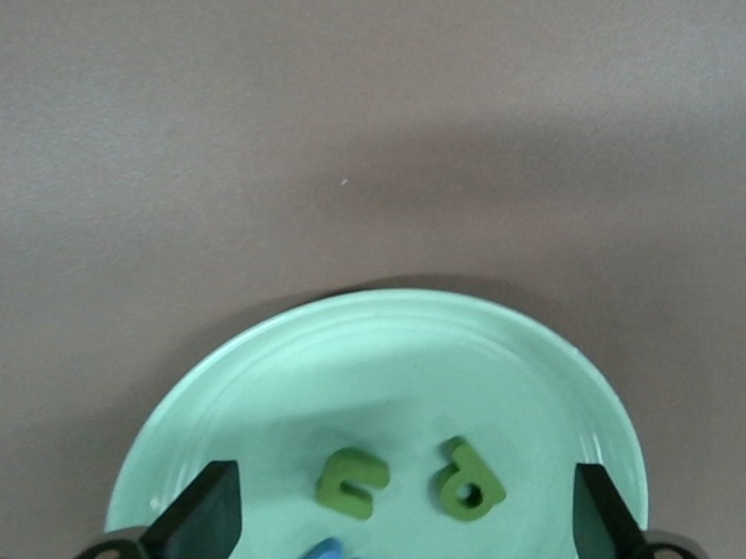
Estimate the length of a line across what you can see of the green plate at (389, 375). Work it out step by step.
Real span ≈ 18.2 cm
Opposite edges: (127, 457), (641, 457)
Span in the image = 641 − 127 = 514 px
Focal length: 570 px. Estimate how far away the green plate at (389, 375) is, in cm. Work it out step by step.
Depth = focal length × real span ÷ span in the image = 570 × 18.2 ÷ 514 = 20.2 cm
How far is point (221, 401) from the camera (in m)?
0.20
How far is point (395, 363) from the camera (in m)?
0.22
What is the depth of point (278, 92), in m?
0.20
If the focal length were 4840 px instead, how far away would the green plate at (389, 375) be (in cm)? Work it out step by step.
Depth = focal length × real span ÷ span in the image = 4840 × 18.2 ÷ 514 = 171.4 cm
